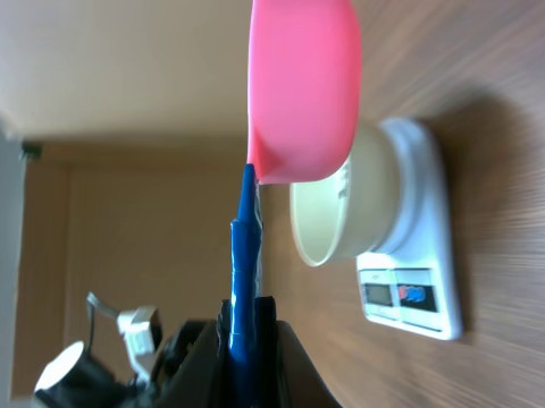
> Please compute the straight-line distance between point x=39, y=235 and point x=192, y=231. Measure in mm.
455 mm
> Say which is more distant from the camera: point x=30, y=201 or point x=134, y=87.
Point x=30, y=201
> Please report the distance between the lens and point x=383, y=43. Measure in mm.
462 mm
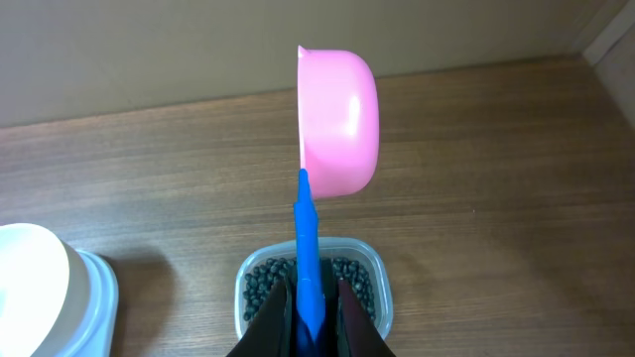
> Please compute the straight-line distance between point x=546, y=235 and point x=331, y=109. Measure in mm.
417 mm
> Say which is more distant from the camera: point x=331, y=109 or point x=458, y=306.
Point x=458, y=306
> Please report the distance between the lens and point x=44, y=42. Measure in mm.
435 mm
